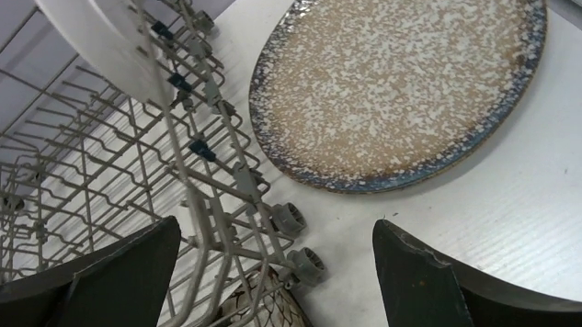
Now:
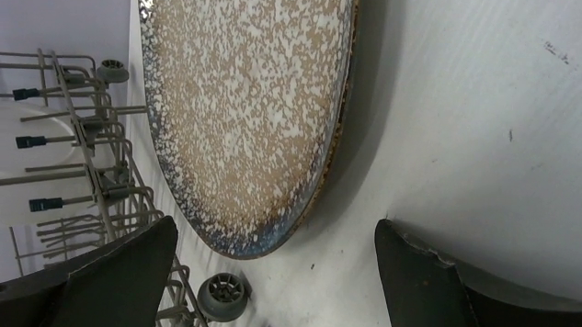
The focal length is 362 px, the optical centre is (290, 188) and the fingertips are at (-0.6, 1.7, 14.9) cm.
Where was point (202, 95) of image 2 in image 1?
[332, 83]
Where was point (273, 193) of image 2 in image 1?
[390, 161]
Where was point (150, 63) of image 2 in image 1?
[276, 40]
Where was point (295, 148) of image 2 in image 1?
[427, 140]
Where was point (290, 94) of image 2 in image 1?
[436, 112]
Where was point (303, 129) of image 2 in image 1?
[439, 133]
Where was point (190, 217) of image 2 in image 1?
[273, 156]
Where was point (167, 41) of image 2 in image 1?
[303, 35]
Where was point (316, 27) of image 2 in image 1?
[475, 88]
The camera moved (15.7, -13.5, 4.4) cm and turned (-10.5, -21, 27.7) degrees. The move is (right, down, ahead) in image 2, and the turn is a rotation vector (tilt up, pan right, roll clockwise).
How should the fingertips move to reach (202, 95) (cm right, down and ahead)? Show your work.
Same point in image 1: (332, 83)
Lens distortion: small
Without the rotation = (332, 83) rotated by (10.5, 21, -27.7) degrees = (399, -50)
Parallax in x = 399 − 202 = 197 px
Pixels from centre = 399 − 290 = 109 px
Depth = (focal length × move right − pixels from centre × move ahead) / parallax = (362 × 15.7 − 109 × 4.4) / 197 = (5683.4 − 479.6) / 197 = 5203.8 / 197 = 26.4 cm
Right of the camera = (x − centre x) × depth / focal length = (202 − 290) × 26.4 / 362 = -6.4 cm
Down from the camera = (y − centre y) × depth / focal length = (95 − 188) × 26.4 / 362 = -6.8 cm
Offset = (right, down, depth) − fingertips = (-6.4, -6.8, 26.4) − (-0.6, 1.7, 14.9) = (-5.8, -8.5, 11.5) cm
Between the fingers? no
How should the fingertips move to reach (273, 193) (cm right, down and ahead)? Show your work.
Same point in image 1: (390, 161)
Lens distortion: small
Without the rotation = (390, 161) rotated by (10.5, 21, -27.7) degrees = (510, -9)
Parallax in x = 510 − 273 = 237 px
Pixels from centre = 510 − 290 = 220 px
Depth = (focal length × move right − pixels from centre × move ahead) / parallax = (362 × 15.7 − 220 × 4.4) / 237 = (5683.4 − 968) / 237 = 4715.4 / 237 = 19.9 cm
Right of the camera = (x − centre x) × depth / focal length = (273 − 290) × 19.9 / 362 = -0.9 cm
Down from the camera = (y − centre y) × depth / focal length = (193 − 188) × 19.9 / 362 = 0.3 cm
Offset = (right, down, depth) − fingertips = (-0.9, 0.3, 19.9) − (-0.6, 1.7, 14.9) = (-0.3, -1.4, 5.0) cm
Between the fingers? no
